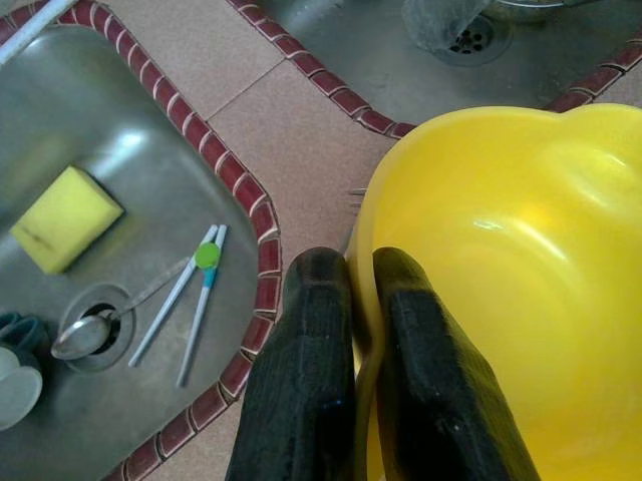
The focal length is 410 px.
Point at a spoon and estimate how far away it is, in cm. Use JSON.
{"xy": [85, 334], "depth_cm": 39.0}
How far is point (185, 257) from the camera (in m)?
0.395
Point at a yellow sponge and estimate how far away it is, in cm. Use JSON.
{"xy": [63, 216], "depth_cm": 40.2}
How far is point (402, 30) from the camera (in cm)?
42.2
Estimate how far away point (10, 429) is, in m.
0.376
